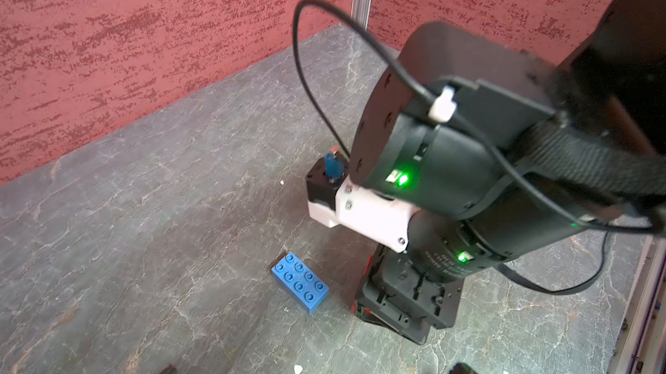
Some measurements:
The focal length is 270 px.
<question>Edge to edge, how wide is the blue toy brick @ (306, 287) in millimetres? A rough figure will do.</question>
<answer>33 millimeters</answer>
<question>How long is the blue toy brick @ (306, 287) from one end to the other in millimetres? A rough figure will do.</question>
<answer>64 millimeters</answer>
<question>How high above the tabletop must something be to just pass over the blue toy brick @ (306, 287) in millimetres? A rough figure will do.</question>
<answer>22 millimeters</answer>
